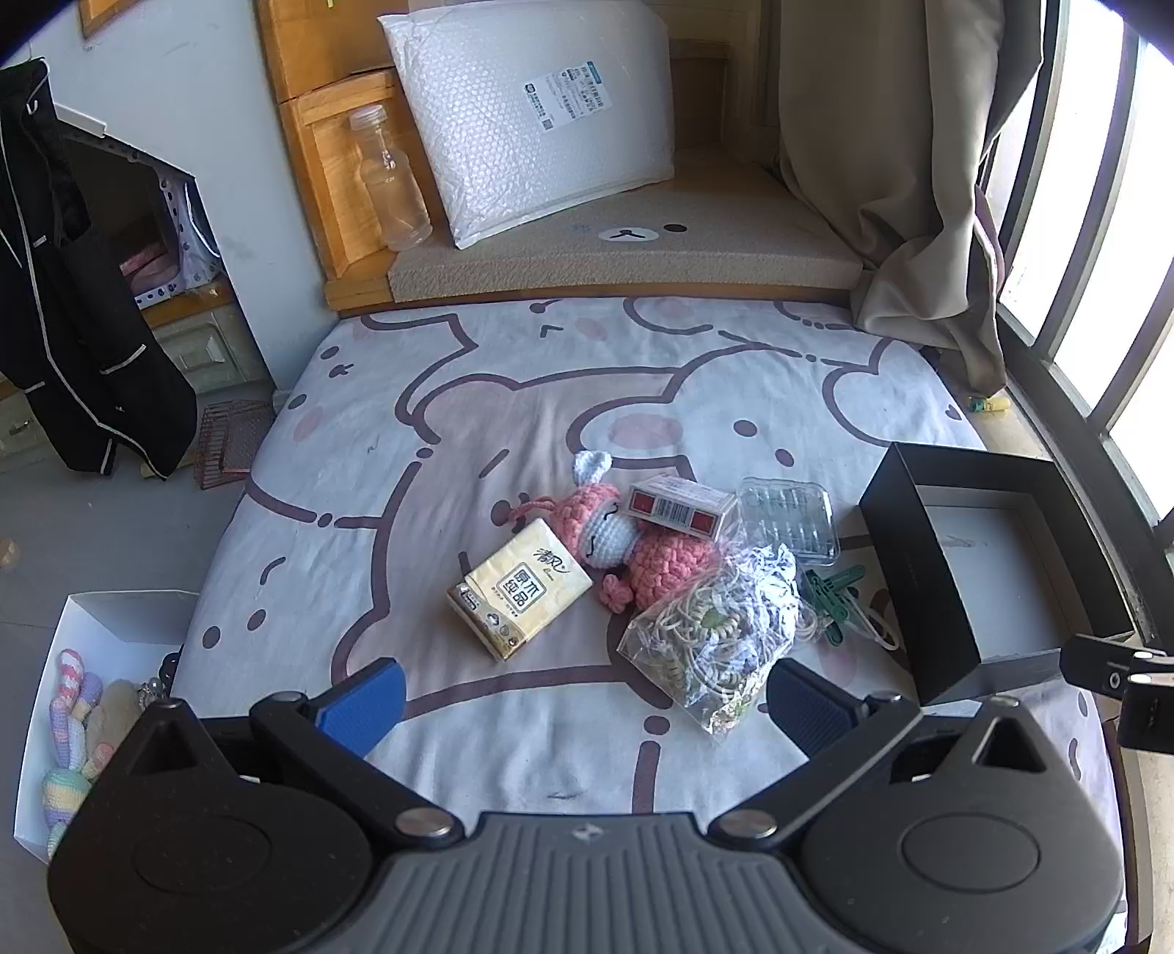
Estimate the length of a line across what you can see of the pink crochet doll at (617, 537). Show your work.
Physical size ≈ 8.8 cm
Edge pixels: (571, 494), (675, 590)
Size in pixels = sqrt((675 - 571)^2 + (590 - 494)^2) = 142 px
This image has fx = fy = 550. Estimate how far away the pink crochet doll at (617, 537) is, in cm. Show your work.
Distance from the camera = focal length * physical size / size in pixels = 550 * 8.8 / 142 = 34.1 cm
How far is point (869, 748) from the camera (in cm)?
7.2
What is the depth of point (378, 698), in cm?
11.5
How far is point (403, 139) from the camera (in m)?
0.466
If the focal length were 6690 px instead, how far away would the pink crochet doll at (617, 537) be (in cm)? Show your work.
Distance from the camera = focal length * physical size / size in pixels = 6690 * 8.8 / 142 = 414.6 cm
